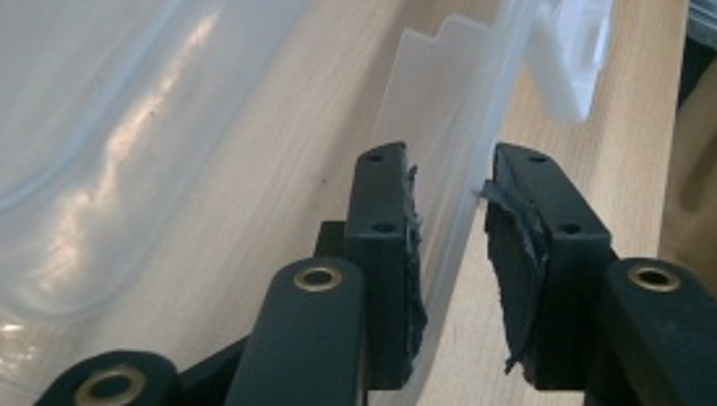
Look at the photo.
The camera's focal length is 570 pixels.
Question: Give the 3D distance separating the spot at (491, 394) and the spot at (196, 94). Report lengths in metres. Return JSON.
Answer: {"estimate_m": 0.148}

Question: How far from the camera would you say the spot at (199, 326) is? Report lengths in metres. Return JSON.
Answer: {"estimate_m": 0.181}

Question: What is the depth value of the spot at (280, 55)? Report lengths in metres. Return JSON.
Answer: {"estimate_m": 0.223}

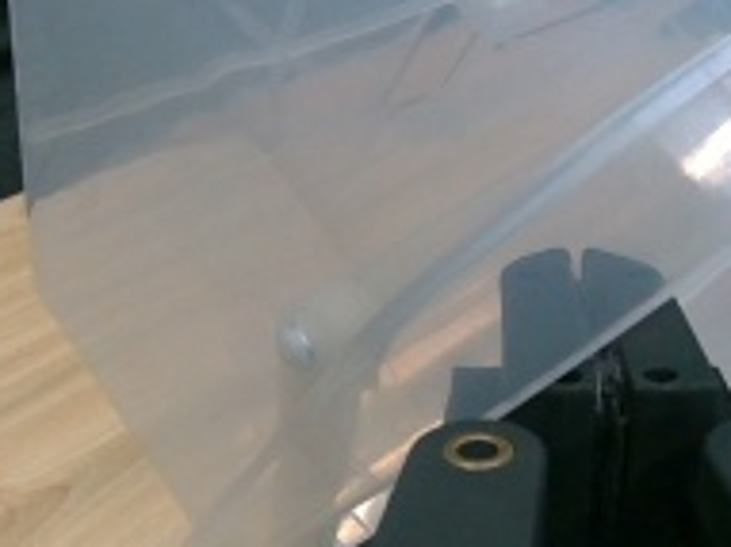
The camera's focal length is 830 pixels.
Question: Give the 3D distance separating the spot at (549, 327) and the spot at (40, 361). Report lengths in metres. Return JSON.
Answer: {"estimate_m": 0.354}

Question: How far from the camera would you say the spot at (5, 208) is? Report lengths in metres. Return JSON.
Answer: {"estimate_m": 0.481}

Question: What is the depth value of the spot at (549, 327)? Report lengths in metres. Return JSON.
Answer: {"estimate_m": 0.090}

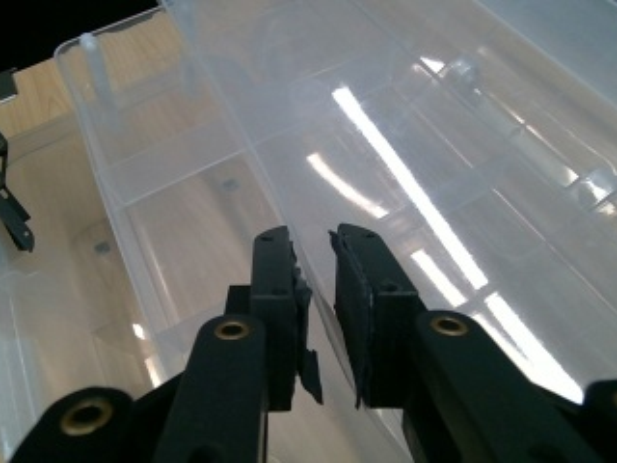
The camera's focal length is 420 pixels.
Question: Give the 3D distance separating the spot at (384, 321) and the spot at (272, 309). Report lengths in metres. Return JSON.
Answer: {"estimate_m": 0.020}

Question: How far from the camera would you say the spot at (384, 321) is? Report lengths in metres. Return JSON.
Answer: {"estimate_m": 0.075}

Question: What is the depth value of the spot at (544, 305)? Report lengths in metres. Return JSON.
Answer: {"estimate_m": 0.227}

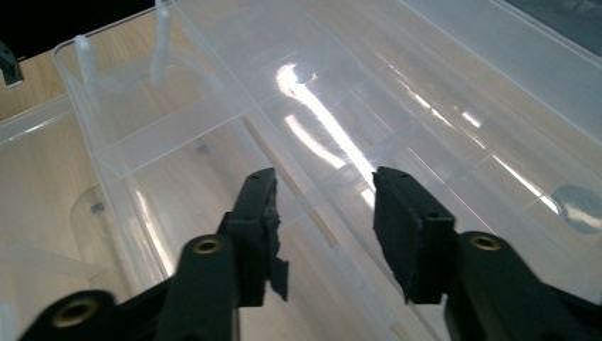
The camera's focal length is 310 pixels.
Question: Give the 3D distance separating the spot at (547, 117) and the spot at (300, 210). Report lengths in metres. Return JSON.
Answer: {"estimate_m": 0.294}

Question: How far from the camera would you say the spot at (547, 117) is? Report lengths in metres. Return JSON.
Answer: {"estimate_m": 0.339}

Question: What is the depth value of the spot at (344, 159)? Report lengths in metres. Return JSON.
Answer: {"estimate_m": 0.307}

